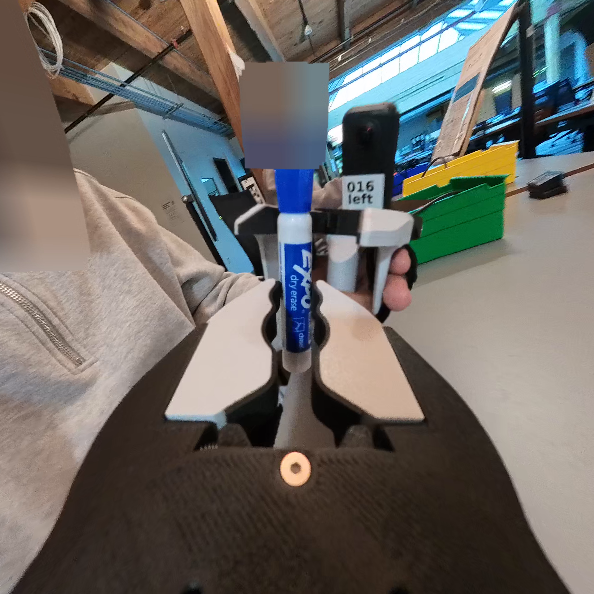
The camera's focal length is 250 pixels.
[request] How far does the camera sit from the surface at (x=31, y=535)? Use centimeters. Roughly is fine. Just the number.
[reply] 16
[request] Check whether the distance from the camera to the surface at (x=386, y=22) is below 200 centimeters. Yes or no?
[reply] No.
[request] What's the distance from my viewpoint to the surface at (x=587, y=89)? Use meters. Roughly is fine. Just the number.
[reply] 3.74
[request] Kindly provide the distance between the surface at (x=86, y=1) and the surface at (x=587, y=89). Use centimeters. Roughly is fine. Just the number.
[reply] 644
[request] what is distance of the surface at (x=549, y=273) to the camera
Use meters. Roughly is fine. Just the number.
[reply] 0.30
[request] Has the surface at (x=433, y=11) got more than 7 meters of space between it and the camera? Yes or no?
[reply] No.
